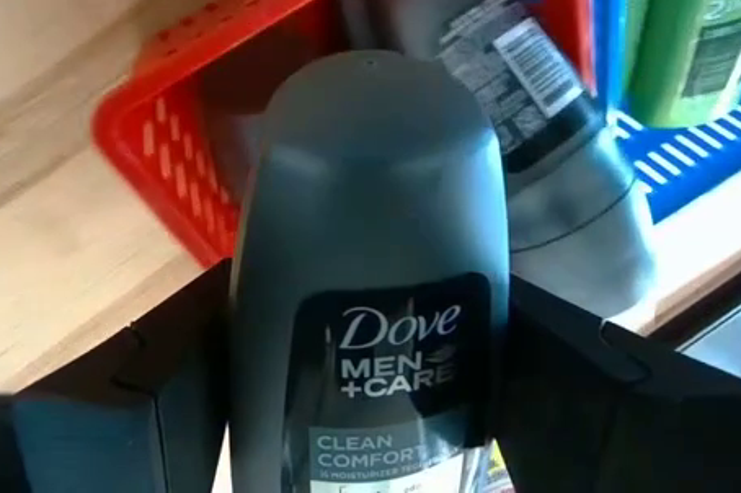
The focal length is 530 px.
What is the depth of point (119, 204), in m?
0.175
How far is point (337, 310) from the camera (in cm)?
7.1
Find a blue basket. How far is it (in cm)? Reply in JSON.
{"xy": [687, 159], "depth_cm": 21.4}
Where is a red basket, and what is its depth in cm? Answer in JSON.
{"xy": [150, 141], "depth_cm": 12.0}
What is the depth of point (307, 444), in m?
0.077
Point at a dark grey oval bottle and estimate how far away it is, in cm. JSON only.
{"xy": [371, 265], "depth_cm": 7.0}
